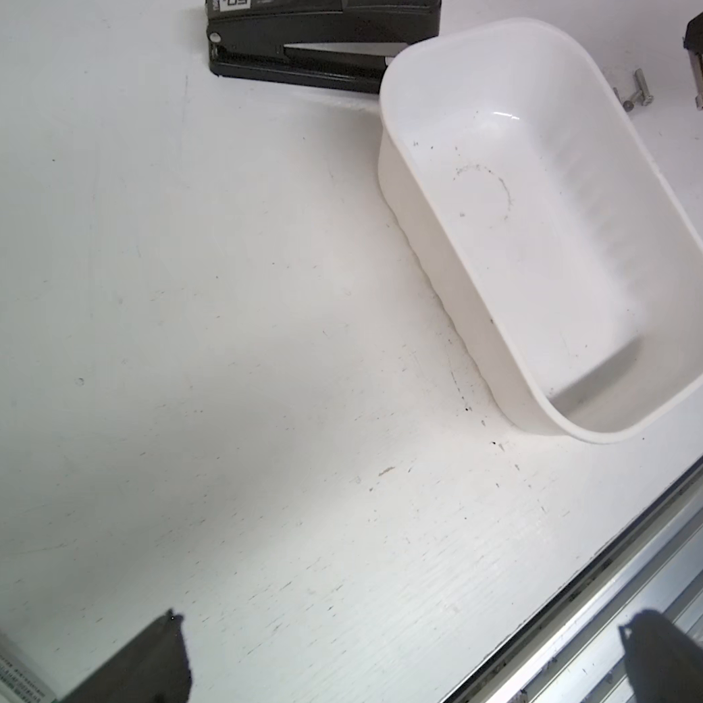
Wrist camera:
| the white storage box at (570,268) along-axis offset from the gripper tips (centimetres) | 27.4 |
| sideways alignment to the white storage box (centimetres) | right: 11.7 |
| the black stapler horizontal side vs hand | left |
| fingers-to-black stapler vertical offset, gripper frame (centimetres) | up: 14.0 |
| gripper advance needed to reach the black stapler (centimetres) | 28.3 |
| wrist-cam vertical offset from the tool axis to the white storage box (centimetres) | up: 0.3 |
